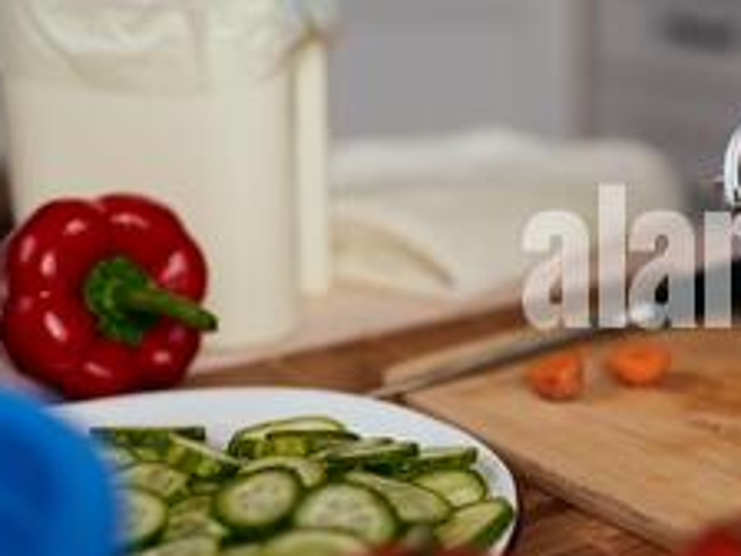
Camera distance of the red bell pepper at (100, 296)? Use centimeters. A rough figure will do.
117
how far the white plate at (292, 405) from the red bell pepper at (100, 296)
Use centimeters. A rough figure will do.
12
How far does the camera sit from the white plate? Use centimeters. A rough figure will do.
111
What's the z-distance of the surface at (491, 306) from the camera? Use centimeters. A rough figure will do.
133
Estimate how far from the lens the surface at (305, 335) is. Use centimeters. A rough figure will do.
127
How far from the camera would you say the surface at (11, 306) is? Use centimeters. A rough figure will do.
118
What is the distance between the camera and the surface at (143, 1)? Use centimeters. A rough figure will do.
119
